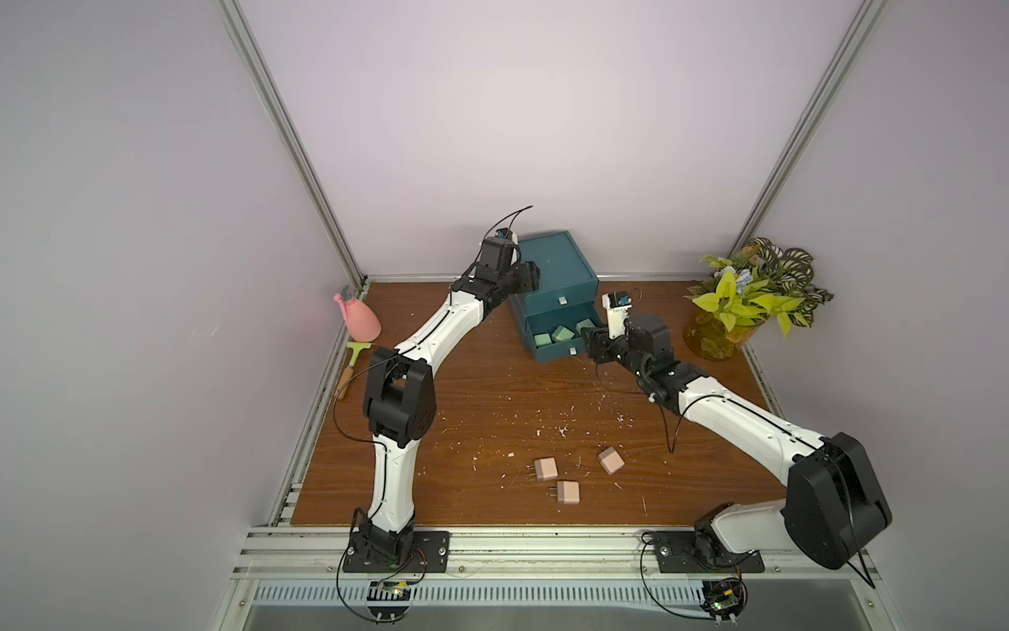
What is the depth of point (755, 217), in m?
1.054
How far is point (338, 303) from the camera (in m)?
0.948
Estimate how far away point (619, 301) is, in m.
0.733
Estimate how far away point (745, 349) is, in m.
1.110
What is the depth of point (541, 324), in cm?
96.6
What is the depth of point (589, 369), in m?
1.022
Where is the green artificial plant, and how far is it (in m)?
(760, 280), 0.869 m
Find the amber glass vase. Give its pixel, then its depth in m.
(723, 325), 0.800 m
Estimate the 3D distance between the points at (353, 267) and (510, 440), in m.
0.747
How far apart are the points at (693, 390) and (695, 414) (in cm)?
3.5
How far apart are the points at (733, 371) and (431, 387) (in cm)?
86.0
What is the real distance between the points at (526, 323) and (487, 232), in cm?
29.6
